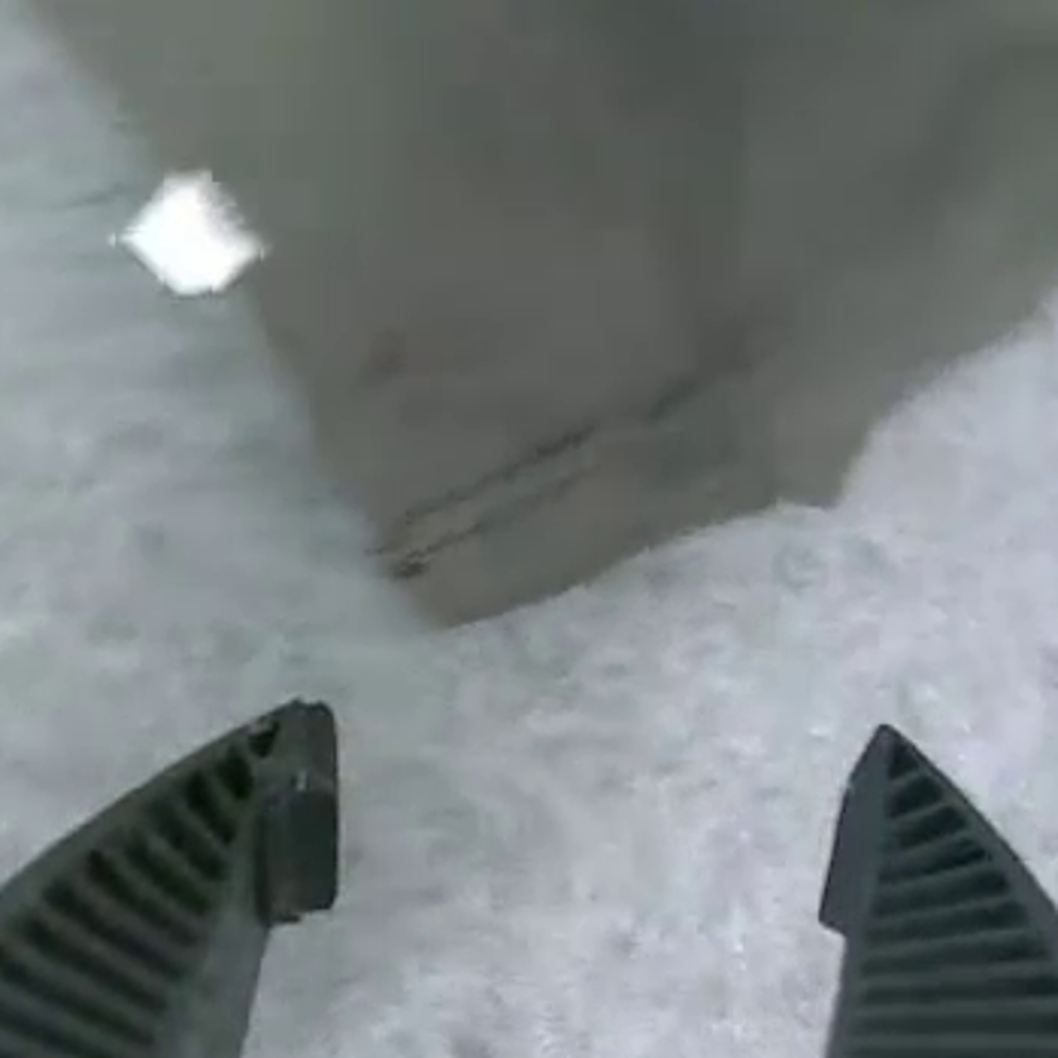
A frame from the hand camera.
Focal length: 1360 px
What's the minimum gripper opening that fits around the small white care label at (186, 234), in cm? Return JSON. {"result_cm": 1.8}
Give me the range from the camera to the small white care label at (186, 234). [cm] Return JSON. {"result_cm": 21.5}
